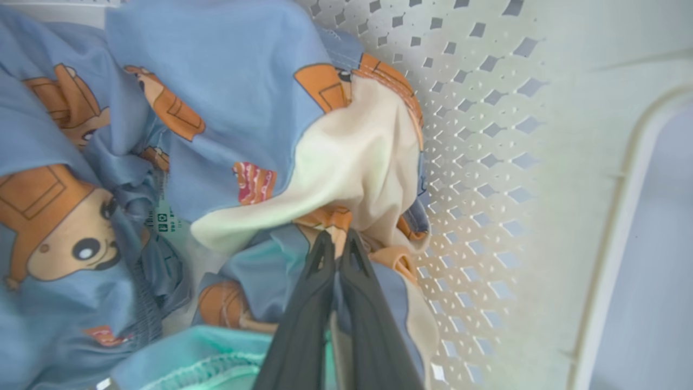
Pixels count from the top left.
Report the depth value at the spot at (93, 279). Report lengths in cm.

Approximately 9.3 cm.

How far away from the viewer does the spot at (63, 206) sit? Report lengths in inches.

3.5 in or so.

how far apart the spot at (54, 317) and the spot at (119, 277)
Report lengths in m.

Approximately 0.022 m.

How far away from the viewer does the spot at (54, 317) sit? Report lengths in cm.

I'd say 8.6 cm.

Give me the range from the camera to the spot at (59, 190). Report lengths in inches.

Roughly 3.5 in.

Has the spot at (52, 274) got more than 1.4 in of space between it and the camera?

yes

